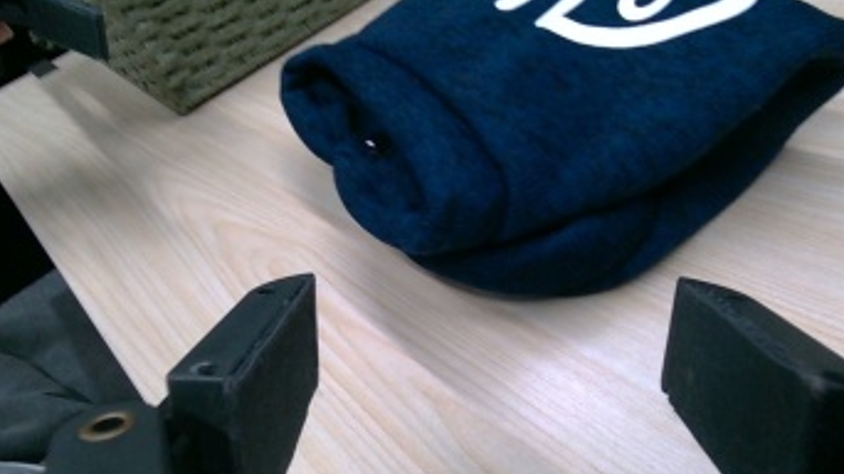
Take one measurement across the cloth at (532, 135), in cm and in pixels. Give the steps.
Actual size: about 18.7 cm
Endpoints: (299, 135), (788, 135)
Size in pixels = 788 - 299 = 489 px
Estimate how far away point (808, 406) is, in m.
0.063
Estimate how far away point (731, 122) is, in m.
0.154
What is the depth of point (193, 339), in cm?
21.4
